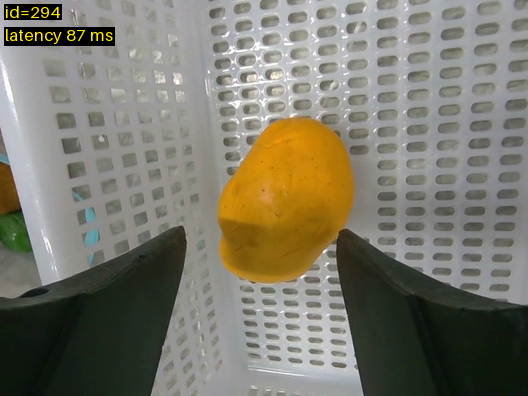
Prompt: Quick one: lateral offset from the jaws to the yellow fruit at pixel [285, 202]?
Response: Right: 1.2 centimeters.

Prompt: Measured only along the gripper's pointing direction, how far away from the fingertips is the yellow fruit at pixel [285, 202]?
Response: 1.3 centimeters.

